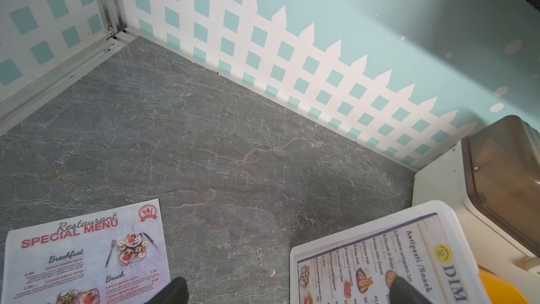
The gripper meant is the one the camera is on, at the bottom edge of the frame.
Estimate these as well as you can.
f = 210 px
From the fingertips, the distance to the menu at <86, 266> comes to 26.8 cm.
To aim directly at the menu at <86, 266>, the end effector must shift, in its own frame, down.
